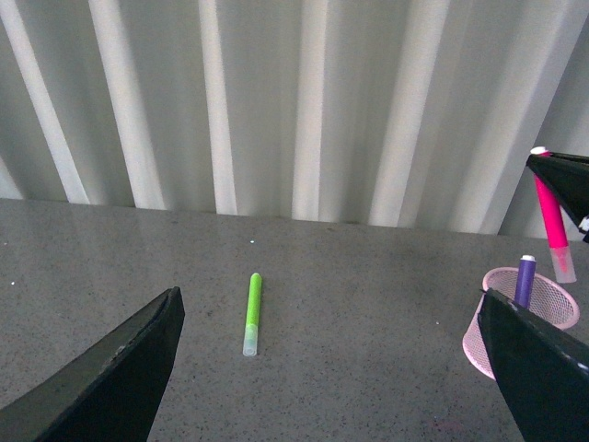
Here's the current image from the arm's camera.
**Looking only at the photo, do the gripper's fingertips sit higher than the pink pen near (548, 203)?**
No.

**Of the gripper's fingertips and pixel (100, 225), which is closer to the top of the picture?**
Pixel (100, 225).

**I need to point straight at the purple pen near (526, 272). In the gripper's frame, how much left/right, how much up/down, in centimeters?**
24.0 centimeters to the right, 16.8 centimeters down.

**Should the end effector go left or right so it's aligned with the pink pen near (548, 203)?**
Right.

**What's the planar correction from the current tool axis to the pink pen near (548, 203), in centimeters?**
19.8 centimeters to the right, 6.2 centimeters down.

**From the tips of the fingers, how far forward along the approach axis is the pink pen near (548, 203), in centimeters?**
18.7 centimeters.

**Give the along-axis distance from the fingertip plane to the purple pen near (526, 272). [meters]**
0.235 meters.

